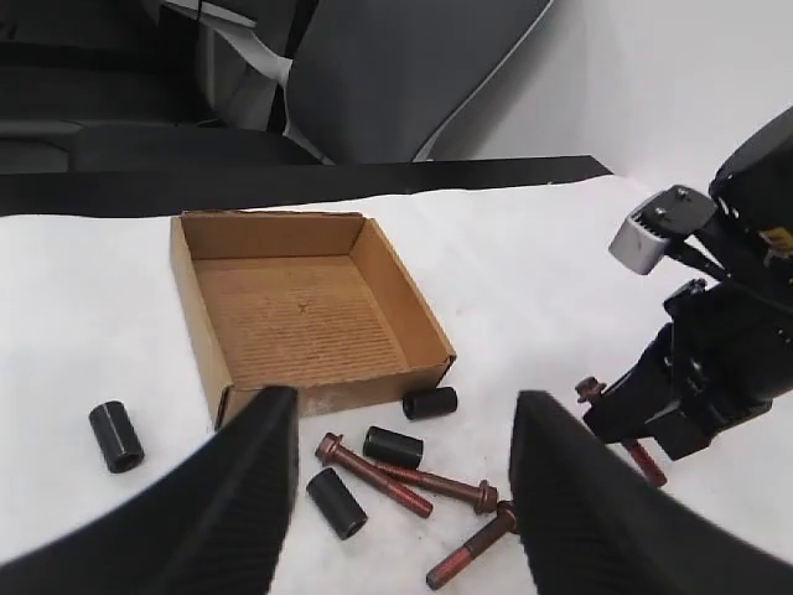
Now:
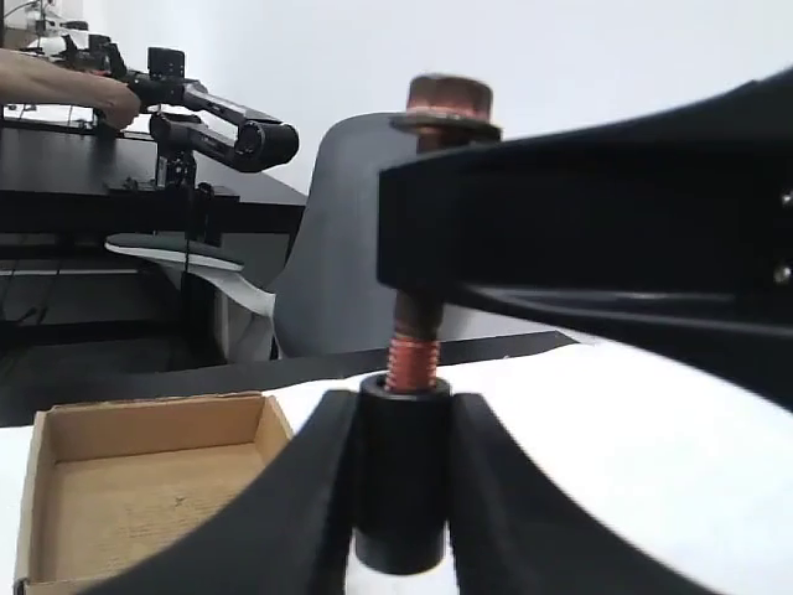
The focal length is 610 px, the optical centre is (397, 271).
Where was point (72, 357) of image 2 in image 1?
[49, 85]
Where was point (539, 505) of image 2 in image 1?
on the gripper
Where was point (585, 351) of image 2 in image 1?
[618, 182]
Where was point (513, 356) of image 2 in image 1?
[556, 182]
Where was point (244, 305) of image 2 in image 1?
[252, 64]
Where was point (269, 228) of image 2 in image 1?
out of view
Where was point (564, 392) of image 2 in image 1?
[602, 226]
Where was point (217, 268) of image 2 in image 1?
[230, 22]
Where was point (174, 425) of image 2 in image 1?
[285, 236]
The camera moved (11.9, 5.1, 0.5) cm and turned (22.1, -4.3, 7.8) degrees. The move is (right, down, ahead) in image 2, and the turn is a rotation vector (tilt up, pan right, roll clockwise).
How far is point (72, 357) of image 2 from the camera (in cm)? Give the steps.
In image 1: (49, 85)
Lens distortion: small
Without the rotation = (49, 85) rotated by (-22.1, 4.3, -7.8) degrees = (111, 370)
Disparity in x = 111 - 72 = 39 px
Pixels from centre = 111 - 397 = -286 px
Depth = (focal length * move right - pixels from centre * move ahead) / disparity = (610 * 11.9 - (-286) * 0.5) / 39 = (7259 - (-143)) / 39 = 7402 / 39 = 189.8 cm
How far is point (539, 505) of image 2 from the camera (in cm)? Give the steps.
In image 1: it moves with the camera, so can't triangulate
Depth ≈ 7.7 cm
